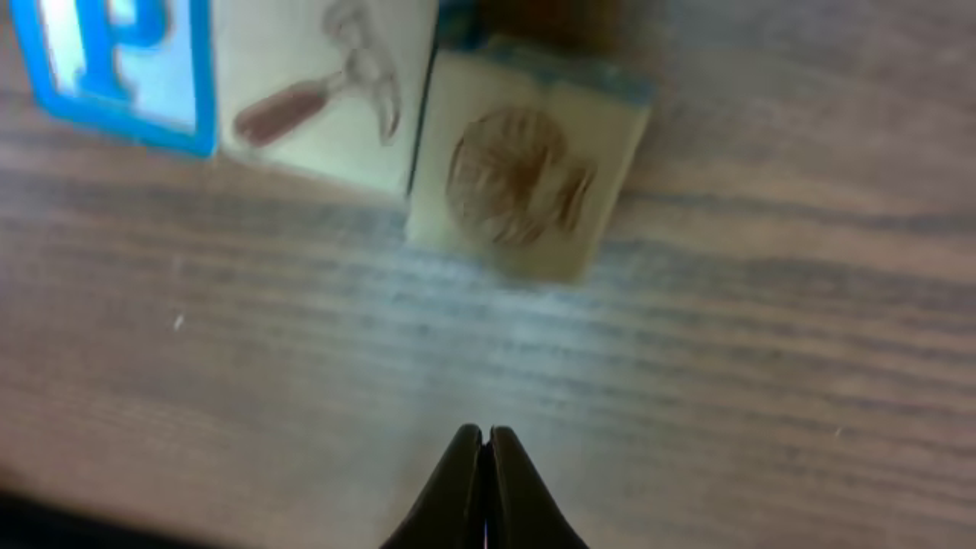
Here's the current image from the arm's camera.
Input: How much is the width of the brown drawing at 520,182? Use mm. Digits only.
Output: 20
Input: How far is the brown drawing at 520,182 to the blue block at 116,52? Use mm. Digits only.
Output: 61
